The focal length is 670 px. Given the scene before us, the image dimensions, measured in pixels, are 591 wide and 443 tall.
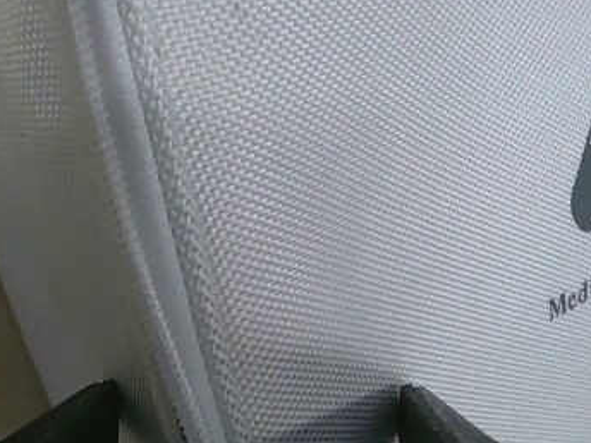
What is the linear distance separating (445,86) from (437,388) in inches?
2.55

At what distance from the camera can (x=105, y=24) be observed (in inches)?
3.86

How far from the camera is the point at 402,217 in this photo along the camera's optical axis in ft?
0.444

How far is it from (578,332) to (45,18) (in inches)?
5.90

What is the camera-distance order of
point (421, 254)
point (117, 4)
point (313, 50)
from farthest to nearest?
point (421, 254) → point (313, 50) → point (117, 4)

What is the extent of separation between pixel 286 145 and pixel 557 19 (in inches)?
3.26

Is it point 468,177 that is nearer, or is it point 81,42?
point 81,42

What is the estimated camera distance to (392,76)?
0.430ft

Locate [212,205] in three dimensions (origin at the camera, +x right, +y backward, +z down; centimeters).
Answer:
(-1.3, -10.8, -0.2)

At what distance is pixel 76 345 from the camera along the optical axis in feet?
0.463

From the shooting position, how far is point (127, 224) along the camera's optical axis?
0.338ft

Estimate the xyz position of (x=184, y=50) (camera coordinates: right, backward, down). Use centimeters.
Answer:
(-1.7, -10.4, -2.6)

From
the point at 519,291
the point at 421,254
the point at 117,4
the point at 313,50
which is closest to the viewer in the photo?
the point at 117,4

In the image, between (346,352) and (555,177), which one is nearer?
(346,352)

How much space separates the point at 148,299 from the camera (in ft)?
0.345

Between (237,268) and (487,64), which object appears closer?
(237,268)

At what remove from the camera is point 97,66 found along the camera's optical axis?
0.099m

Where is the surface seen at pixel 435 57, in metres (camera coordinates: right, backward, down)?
(0.028, -0.137, -0.032)

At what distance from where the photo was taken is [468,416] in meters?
0.153

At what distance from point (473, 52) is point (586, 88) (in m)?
0.043

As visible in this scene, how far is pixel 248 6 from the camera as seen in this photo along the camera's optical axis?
0.364ft
